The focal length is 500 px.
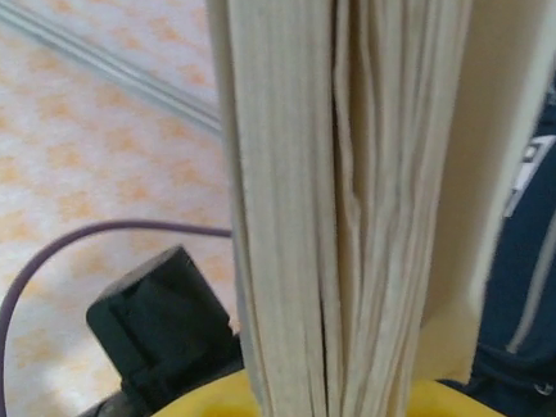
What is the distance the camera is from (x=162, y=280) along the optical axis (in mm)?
307

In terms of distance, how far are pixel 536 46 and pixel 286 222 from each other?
0.035 metres

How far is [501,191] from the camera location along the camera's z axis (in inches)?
2.41

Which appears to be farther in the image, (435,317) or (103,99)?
(103,99)

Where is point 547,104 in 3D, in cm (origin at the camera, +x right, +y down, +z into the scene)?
(32.0, -12.4, 56.1)

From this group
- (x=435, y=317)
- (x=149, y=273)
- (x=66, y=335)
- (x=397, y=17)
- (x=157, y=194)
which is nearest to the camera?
(x=397, y=17)

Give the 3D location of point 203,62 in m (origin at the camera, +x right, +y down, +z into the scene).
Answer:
(-0.124, -0.247, 0.855)

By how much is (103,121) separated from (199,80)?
181mm

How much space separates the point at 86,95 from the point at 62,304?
363 mm

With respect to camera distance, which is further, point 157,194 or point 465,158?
point 157,194

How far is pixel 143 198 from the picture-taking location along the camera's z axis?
2.903 feet

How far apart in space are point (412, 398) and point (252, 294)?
0.031 metres

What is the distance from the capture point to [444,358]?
7.4 cm

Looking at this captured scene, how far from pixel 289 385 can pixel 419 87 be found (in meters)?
0.038

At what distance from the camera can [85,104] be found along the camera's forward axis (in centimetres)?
90.4

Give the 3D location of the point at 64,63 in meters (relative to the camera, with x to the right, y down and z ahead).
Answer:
(-0.372, -0.256, 0.916)

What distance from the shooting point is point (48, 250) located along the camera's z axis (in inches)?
31.28

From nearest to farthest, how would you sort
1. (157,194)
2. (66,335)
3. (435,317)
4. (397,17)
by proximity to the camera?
1. (397,17)
2. (435,317)
3. (66,335)
4. (157,194)

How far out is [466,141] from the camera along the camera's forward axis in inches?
2.32

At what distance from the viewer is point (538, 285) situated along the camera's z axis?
39.0cm

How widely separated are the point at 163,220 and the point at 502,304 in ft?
1.988

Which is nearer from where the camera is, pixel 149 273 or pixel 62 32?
pixel 149 273

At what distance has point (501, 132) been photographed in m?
0.058
